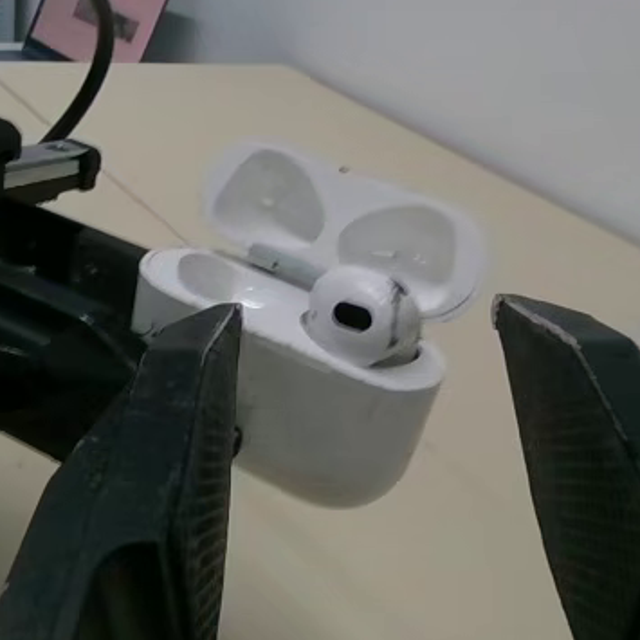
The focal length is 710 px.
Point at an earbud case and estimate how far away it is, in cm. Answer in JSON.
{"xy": [332, 426], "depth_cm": 10.2}
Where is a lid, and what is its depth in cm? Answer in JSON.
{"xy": [276, 197], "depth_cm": 12.9}
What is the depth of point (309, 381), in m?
0.101
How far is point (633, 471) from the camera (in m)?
0.063
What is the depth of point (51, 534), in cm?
6.0
